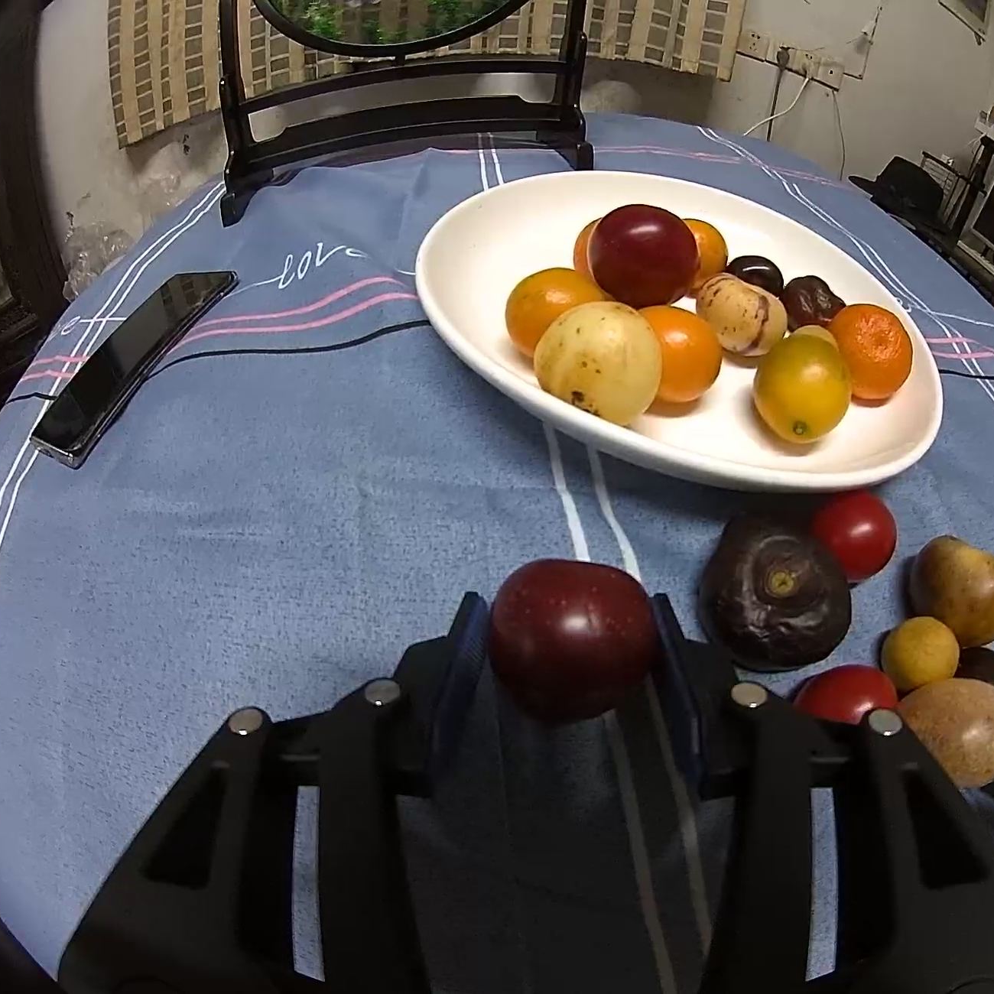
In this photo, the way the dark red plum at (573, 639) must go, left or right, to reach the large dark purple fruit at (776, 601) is right.
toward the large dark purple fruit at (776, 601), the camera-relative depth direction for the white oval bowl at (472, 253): closer
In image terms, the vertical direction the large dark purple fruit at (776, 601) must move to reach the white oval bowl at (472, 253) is up.
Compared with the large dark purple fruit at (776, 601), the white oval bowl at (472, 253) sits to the left in the photo.
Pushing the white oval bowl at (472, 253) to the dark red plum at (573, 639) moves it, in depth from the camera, closer
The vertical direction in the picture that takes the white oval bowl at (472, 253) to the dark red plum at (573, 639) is down.
